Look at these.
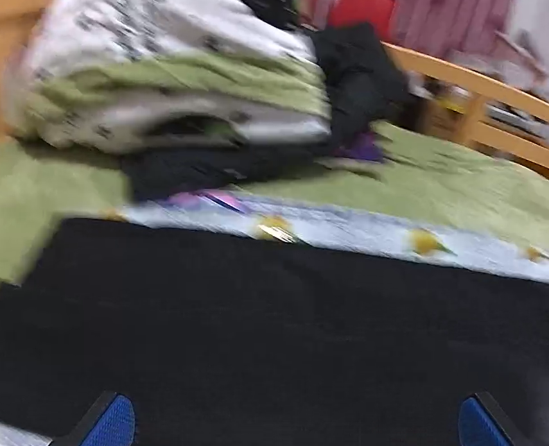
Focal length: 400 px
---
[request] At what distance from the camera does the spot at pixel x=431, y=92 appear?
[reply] 183.6 cm
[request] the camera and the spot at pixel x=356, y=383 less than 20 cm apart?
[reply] no
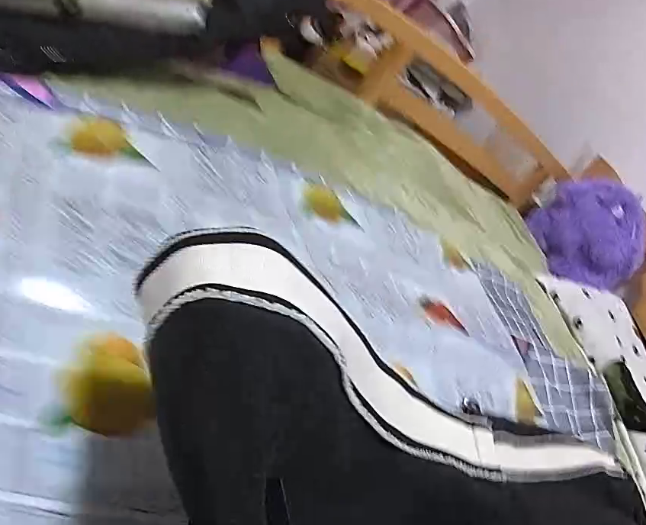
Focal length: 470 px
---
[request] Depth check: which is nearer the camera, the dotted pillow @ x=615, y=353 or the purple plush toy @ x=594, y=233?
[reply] the dotted pillow
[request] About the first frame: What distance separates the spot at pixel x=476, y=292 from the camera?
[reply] 51.7 cm
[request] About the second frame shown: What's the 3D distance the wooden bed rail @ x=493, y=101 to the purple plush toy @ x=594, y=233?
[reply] 46.9 cm
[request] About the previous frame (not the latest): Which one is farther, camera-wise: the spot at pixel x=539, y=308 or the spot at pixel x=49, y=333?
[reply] the spot at pixel x=539, y=308
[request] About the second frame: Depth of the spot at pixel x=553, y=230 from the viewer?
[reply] 134.0 cm
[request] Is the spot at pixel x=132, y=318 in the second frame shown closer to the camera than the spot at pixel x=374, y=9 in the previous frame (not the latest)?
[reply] yes
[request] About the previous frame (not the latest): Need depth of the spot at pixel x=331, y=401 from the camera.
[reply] 33.0 cm
